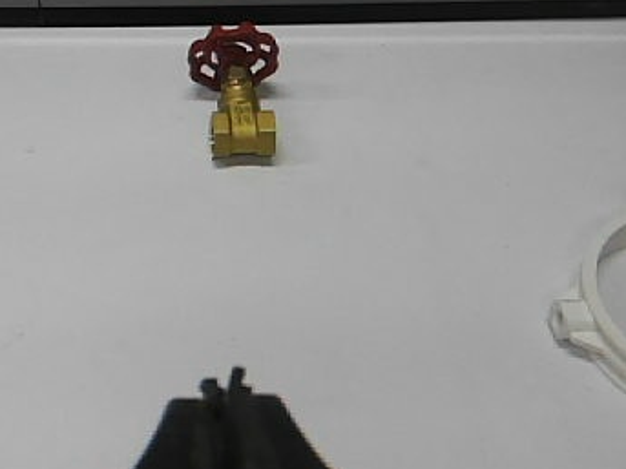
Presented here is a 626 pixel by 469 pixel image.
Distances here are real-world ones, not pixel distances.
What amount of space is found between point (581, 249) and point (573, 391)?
9.1 cm

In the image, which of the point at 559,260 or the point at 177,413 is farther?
the point at 559,260

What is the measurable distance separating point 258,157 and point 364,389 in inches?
6.13

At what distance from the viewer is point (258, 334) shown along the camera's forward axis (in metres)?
0.405

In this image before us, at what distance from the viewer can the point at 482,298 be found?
0.435 m

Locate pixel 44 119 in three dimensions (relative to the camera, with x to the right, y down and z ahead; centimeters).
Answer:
(-15.0, -6.5, 49.2)

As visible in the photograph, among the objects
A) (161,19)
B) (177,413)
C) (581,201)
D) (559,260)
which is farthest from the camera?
(161,19)

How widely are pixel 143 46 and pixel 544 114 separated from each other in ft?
0.797

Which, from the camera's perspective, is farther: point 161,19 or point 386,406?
point 161,19

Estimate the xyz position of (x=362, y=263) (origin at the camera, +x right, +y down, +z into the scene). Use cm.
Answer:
(2.4, 1.4, 44.3)

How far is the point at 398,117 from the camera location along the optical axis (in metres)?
0.525

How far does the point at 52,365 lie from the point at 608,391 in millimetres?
242

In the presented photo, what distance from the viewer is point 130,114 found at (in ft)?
1.652

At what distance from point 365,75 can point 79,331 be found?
0.250 metres

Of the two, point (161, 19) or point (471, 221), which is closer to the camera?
point (471, 221)

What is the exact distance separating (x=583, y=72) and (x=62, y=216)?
33.1 cm

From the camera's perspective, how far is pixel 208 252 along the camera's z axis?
43.6 cm

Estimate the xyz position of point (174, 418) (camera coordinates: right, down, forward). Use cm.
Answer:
(-1.8, 2.4, 11.5)

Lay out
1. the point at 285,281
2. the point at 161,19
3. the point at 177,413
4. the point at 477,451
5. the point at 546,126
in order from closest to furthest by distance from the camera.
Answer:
the point at 177,413
the point at 477,451
the point at 285,281
the point at 546,126
the point at 161,19

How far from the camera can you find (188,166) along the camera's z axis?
478mm

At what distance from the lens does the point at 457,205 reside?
47.9 centimetres

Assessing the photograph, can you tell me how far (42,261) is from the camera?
419 mm

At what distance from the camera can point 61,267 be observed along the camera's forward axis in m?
0.419
